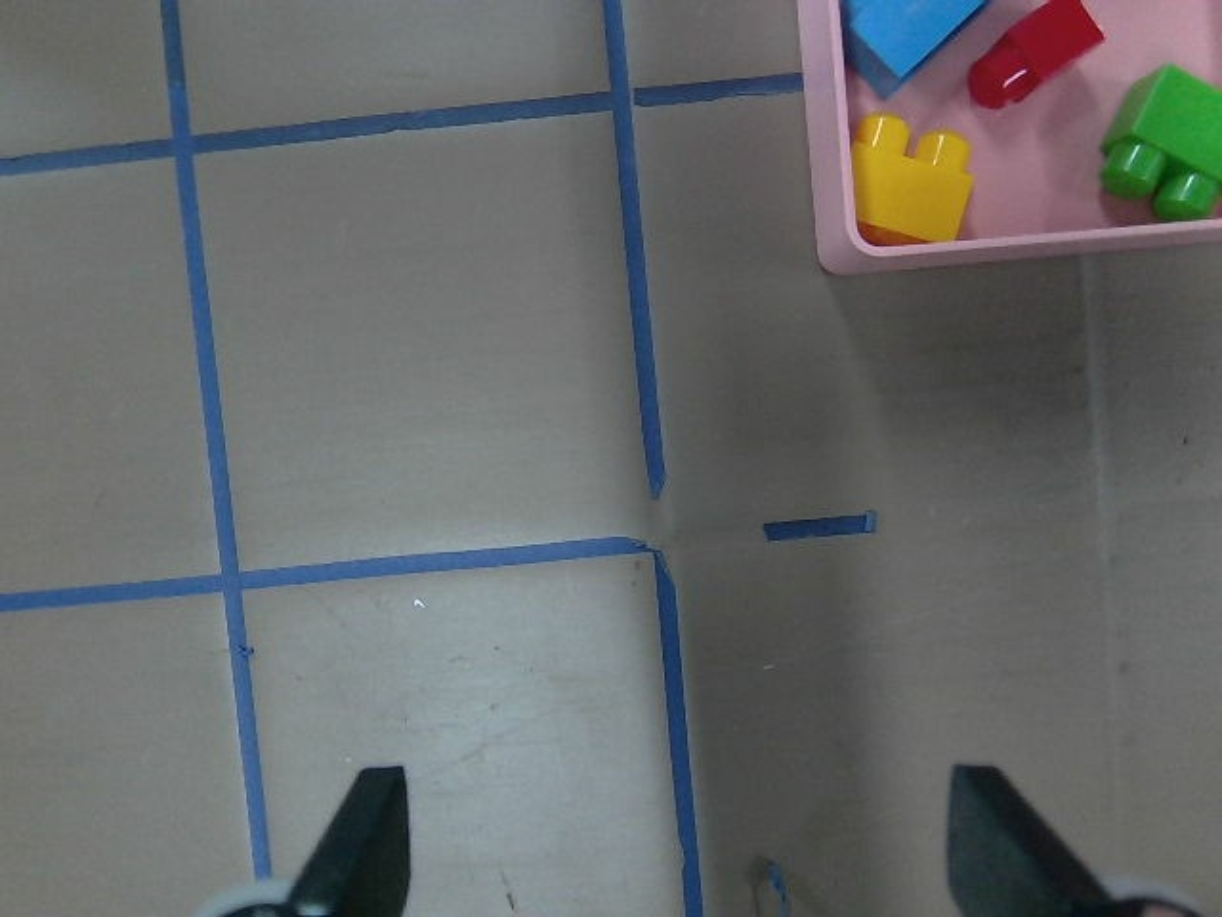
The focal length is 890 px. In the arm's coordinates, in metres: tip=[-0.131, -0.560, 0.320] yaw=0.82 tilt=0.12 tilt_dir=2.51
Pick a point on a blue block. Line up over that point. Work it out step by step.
Blue block: pixel (892, 37)
Spot straight below the gripper: (652, 568)
Error right in the image ≈ 0.123 m
Error up in the image ≈ 0.264 m
Image right, in the arm's axes = (cos(yaw), sin(yaw)) = (cos(0.82), sin(0.82)) = (0.682, 0.731)
Image up, in the arm's axes = (-sin(yaw), cos(yaw)) = (-0.731, 0.682)
Move = error right × image right + error up × image up = 0.123 × (0.682, 0.731) + 0.264 × (-0.731, 0.682) = (-0.109, 0.270) m
Goal = tip + move = (-0.131, -0.560) + (-0.109, 0.270) = (-0.240, -0.290) m
Length of the move = √((-0.109)² + 0.270²) = 0.291 m
Lined up before moving (within 0.02 m)? 0.291 ≥ 0.02, so no
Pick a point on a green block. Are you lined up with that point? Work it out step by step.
Green block: pixel (1165, 134)
Spot straight below the gripper: (652, 568)
Error right in the image ≈ 0.257 m
Error up in the image ≈ 0.214 m
Image right, in the arm's axes = (cos(yaw), sin(yaw)) = (cos(0.82), sin(0.82)) = (0.682, 0.731)
Image up, in the arm's axes = (-sin(yaw), cos(yaw)) = (-0.731, 0.682)
Move = error right × image right + error up × image up = 0.257 × (0.682, 0.731) + 0.214 × (-0.731, 0.682) = (0.019, 0.334) m
Goal = tip + move = (-0.131, -0.560) + (0.019, 0.334) = (-0.112, -0.226) m
Length of the move = √(0.019² + 0.334²) = 0.335 m
Lined up (within 0.02 m)? 0.335 ≥ 0.02, so no
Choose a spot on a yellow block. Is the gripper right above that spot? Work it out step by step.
Yellow block: pixel (909, 195)
Spot straight below the gripper: (652, 568)
Error right in the image ≈ 0.131 m
Error up in the image ≈ 0.186 m
Image right, in the arm's axes = (cos(yaw), sin(yaw)) = (cos(0.82), sin(0.82)) = (0.682, 0.731)
Image up, in the arm's axes = (-sin(yaw), cos(yaw)) = (-0.731, 0.682)
Move = error right × image right + error up × image up = 0.131 × (0.682, 0.731) + 0.186 × (-0.731, 0.682) = (-0.047, 0.223) m
Goal = tip + move = (-0.131, -0.560) + (-0.047, 0.223) = (-0.178, -0.337) m
Length of the move = √((-0.047)² + 0.223²) = 0.228 m
Lined up (within 0.02 m)? 0.228 ≥ 0.02, so no
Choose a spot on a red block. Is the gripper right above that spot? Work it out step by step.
Red block: pixel (1054, 33)
Spot straight below the gripper: (652, 568)
Error right in the image ≈ 0.202 m
Error up in the image ≈ 0.264 m
Image right, in the arm's axes = (cos(yaw), sin(yaw)) = (cos(0.82), sin(0.82)) = (0.682, 0.731)
Image up, in the arm's axes = (-sin(yaw), cos(yaw)) = (-0.731, 0.682)
Move = error right × image right + error up × image up = 0.202 × (0.682, 0.731) + 0.264 × (-0.731, 0.682) = (-0.055, 0.328) m
Goal = tip + move = (-0.131, -0.560) + (-0.055, 0.328) = (-0.186, -0.232) m
Length of the move = √((-0.055)² + 0.328²) = 0.333 m
Lined up (within 0.02 m)? 0.333 ≥ 0.02, so no
